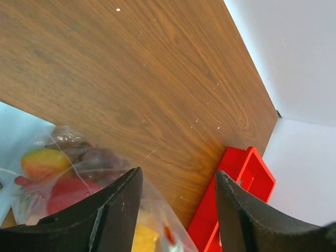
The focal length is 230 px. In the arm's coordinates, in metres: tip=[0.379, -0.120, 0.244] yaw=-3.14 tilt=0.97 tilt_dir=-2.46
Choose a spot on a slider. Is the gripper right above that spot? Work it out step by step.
Slider: at (173, 251)
Where the gripper would land: (45, 118)
Offset right in the image ~ -0.014 m (as if seen from straight overhead; perspective puts the point's pixel right of the landing spot)
Offset up in the image ~ -0.045 m
Image right, in the arm's axes = (cos(yaw), sin(yaw)) = (cos(-3.14), sin(-3.14)) = (-1.000, -0.002)
Image up, in the arm's axes = (-sin(yaw), cos(yaw)) = (0.002, -1.000)
Move = offset right * image right + offset up * image up = -0.014 * (-1.000, -0.002) + (-0.045) * (0.002, -1.000) = (0.014, 0.045) m
Goal = tip + move = (0.379, -0.120) + (0.014, 0.045) = (0.393, -0.075) m
Length of the move = sqrt(0.014**2 + 0.045**2) = 0.047 m
Lined up (within 0.02 m)? 0.047 >= 0.02, so no
